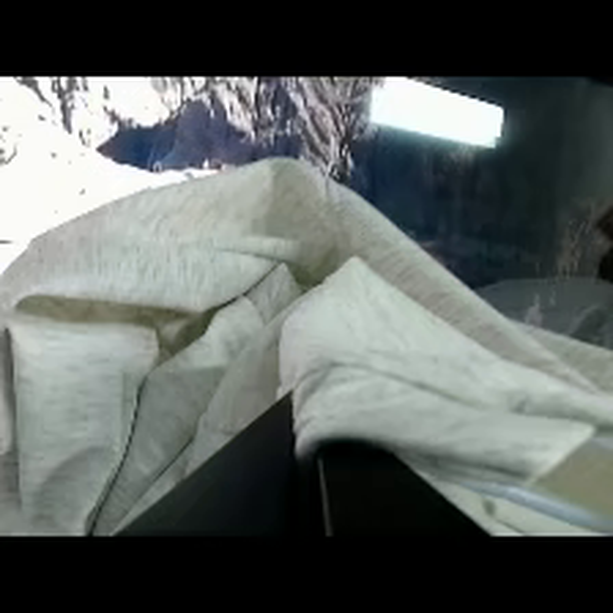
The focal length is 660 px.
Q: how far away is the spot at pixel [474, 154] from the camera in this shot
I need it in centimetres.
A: 52.1 cm
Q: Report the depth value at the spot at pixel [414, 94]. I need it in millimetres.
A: 468 mm
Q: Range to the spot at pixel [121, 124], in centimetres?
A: 33.6 cm
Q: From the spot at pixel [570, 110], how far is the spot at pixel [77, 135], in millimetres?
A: 470 mm
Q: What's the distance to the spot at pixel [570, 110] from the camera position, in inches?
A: 23.8 in
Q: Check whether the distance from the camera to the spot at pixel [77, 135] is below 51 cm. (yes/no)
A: Yes
